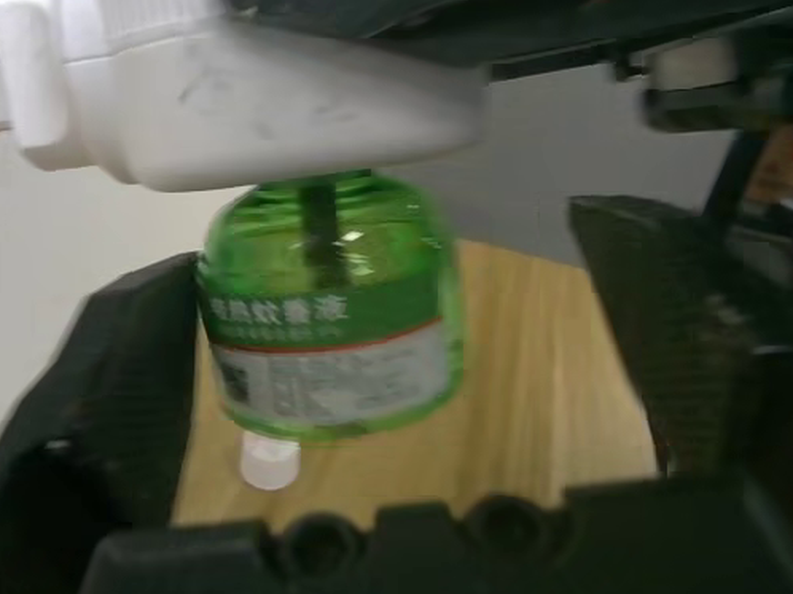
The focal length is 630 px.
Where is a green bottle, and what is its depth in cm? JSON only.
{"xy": [330, 289], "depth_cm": 8.4}
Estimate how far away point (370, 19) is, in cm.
6.8
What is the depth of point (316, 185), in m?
0.086
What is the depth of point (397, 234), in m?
0.086
